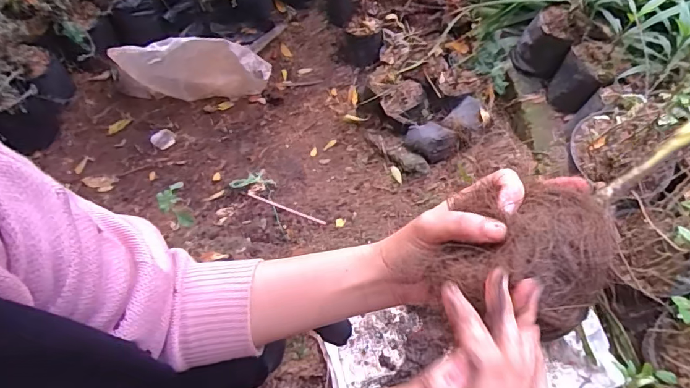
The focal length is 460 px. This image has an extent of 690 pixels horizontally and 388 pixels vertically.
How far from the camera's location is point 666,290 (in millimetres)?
766

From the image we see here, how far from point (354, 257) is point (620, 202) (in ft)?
2.369

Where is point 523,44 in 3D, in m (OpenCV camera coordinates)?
(0.435, -0.363, 1.109)

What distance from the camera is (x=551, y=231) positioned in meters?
0.267

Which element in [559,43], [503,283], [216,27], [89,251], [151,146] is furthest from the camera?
[216,27]

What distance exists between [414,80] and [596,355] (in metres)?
0.780

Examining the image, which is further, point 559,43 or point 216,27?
point 216,27

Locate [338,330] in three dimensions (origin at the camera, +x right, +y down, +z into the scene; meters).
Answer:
(-0.010, 0.206, 0.690)

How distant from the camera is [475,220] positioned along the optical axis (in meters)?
0.278

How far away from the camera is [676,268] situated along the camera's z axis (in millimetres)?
749

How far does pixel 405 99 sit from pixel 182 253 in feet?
3.016

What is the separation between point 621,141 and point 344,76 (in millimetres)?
823

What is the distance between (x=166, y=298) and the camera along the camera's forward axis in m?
0.335

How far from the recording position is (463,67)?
121.7 cm

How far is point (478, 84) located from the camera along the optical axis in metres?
1.204

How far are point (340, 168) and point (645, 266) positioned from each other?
2.412 feet

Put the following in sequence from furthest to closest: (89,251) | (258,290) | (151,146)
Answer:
(151,146) > (258,290) > (89,251)

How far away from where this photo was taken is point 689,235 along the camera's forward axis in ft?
2.143

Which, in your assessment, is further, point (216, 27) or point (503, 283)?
point (216, 27)

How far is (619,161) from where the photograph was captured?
84.4 centimetres

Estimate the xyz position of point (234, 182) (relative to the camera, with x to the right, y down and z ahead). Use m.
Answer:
(-0.290, -0.030, 1.199)

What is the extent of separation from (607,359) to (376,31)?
1.021 metres

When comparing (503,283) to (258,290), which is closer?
(503,283)
